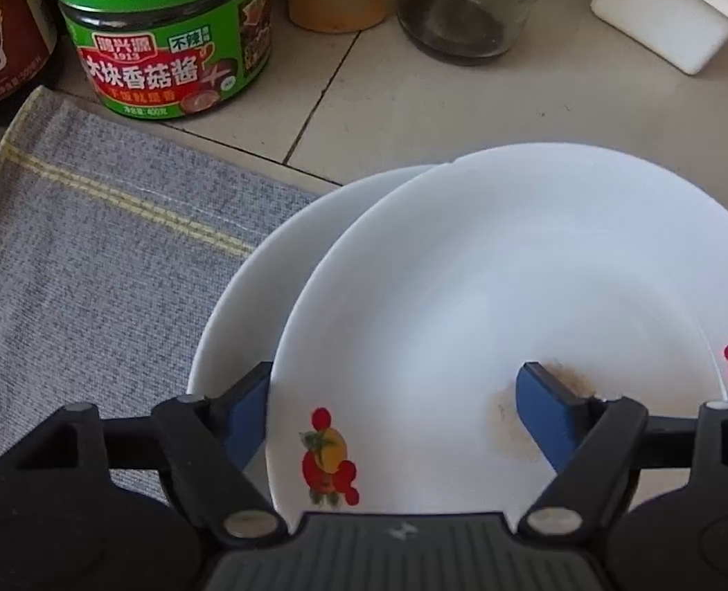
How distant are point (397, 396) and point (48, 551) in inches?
4.44

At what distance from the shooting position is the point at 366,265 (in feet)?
0.487

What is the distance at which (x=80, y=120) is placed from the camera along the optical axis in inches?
8.05

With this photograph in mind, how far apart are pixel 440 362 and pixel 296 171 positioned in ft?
0.349

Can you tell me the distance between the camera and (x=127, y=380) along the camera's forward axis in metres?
0.175

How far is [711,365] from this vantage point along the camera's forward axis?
152 millimetres

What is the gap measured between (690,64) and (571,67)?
0.095 meters

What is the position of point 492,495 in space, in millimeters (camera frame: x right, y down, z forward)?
(38, 62, 146)

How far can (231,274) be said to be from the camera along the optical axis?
192 millimetres

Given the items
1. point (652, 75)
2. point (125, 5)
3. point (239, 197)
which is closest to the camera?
point (125, 5)

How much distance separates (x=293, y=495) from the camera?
0.130 m

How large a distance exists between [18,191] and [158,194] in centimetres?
7.3

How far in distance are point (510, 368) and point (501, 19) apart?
170mm

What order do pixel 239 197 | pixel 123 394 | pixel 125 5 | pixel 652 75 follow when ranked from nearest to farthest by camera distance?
pixel 125 5, pixel 123 394, pixel 239 197, pixel 652 75

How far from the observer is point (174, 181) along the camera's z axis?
203 mm

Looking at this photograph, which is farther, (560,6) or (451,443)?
(560,6)

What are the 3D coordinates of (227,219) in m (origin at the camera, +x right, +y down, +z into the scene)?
(-0.055, -0.030, 0.200)

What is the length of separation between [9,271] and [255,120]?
130 mm

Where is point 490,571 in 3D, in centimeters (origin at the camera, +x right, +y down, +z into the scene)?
(1.4, 3.2, 5.2)

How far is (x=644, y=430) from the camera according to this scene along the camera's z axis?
3.50 inches

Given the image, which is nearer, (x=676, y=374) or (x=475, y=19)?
(x=676, y=374)

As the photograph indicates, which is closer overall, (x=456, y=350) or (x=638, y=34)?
(x=456, y=350)

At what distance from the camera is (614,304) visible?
0.534 ft
